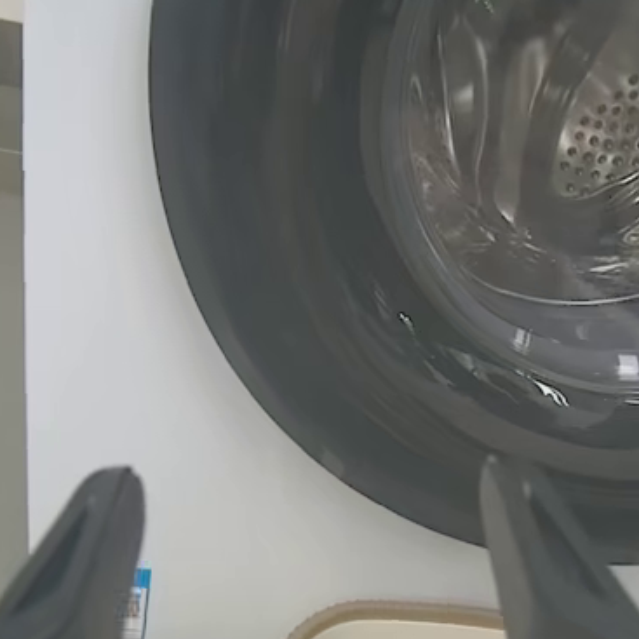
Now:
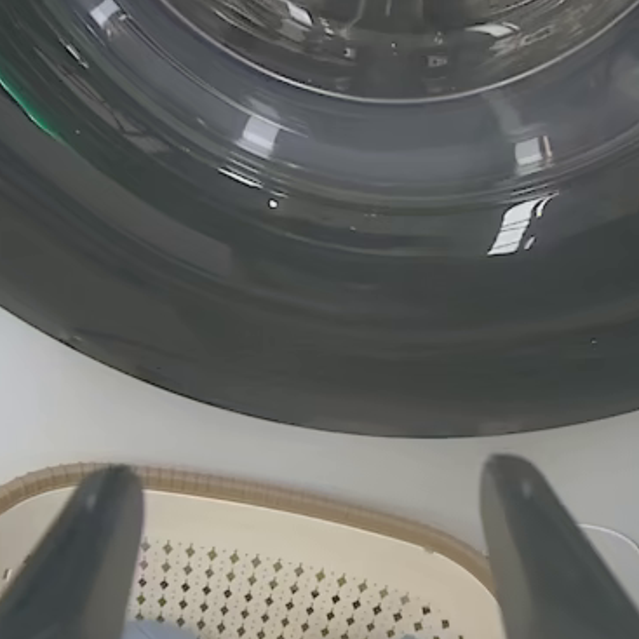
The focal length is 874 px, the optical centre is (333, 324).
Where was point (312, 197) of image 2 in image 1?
[565, 387]
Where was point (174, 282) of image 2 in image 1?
[480, 457]
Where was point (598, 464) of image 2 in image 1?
out of view
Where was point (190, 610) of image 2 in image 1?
out of view
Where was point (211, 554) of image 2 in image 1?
out of view
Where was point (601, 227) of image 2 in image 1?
out of view
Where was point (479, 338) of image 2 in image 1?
out of view
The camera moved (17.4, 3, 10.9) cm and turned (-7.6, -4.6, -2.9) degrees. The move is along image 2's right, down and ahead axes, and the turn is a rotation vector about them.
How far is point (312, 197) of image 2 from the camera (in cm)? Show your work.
Same point in image 1: (565, 387)
Lens distortion: small
With the camera's turn undone = (565, 387) rotated by (7.6, 4.6, 2.9) degrees = (641, 285)
Parallax in x = 641 − 312 = 329 px
Pixels from centre = 641 − 333 = 308 px
Depth = (focal length × move right − pixels from centre × move ahead) ÷ parallax = (874 × 17.4 − 308 × 10.9) ÷ 329 = (15207.6 − 3357.2) ÷ 329 = 11850.4 ÷ 329 = 36.0 cm
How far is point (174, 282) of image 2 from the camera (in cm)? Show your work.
Same point in image 1: (480, 457)
Lens distortion: small
With the camera's turn undone = (480, 457) rotated by (7.6, 4.6, 2.9) degrees = (547, 350)
Parallax in x = 547 − 174 = 373 px
Pixels from centre = 547 − 333 = 214 px
Depth = (focal length × move right − pixels from centre × move ahead) ÷ parallax = (874 × 17.4 − 214 × 10.9) ÷ 373 = (15207.6 − 2332.6) ÷ 373 = 12875 ÷ 373 = 34.5 cm
